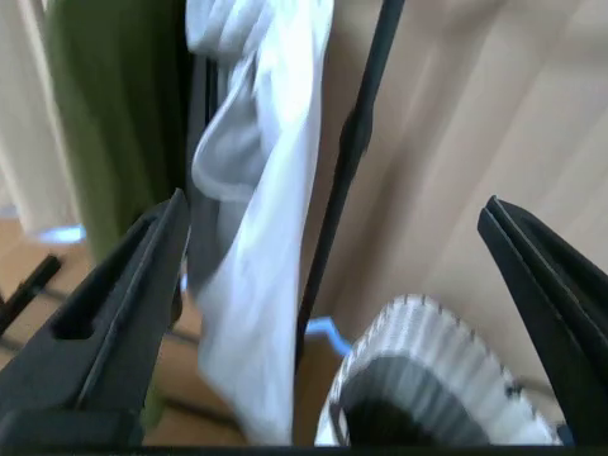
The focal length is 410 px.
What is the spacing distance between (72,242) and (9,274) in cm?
16.7

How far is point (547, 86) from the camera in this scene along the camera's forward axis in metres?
0.601

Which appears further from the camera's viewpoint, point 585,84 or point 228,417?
point 228,417

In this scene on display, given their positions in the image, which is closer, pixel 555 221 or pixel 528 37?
pixel 528 37

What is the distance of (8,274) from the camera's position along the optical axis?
1.053 m

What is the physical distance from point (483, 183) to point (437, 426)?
500mm

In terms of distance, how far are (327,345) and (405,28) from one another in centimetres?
80.1

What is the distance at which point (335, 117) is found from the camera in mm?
714

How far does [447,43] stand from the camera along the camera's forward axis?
581 millimetres

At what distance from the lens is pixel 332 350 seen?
1.102m

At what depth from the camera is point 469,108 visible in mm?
652

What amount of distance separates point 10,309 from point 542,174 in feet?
3.927

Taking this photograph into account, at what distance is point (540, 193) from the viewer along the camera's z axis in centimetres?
75.9

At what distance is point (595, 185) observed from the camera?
72.3cm

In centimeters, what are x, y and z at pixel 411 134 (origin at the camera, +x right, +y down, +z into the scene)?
(18.5, -16.1, 71.0)

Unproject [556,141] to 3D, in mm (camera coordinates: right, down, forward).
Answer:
(415, -143, 668)

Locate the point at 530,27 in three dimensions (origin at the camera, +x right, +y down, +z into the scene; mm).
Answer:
(302, -269, 543)

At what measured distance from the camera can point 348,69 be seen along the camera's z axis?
641 millimetres

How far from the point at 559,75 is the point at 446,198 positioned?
287mm

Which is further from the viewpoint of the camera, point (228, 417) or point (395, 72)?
point (228, 417)

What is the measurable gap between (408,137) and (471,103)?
11.6 centimetres
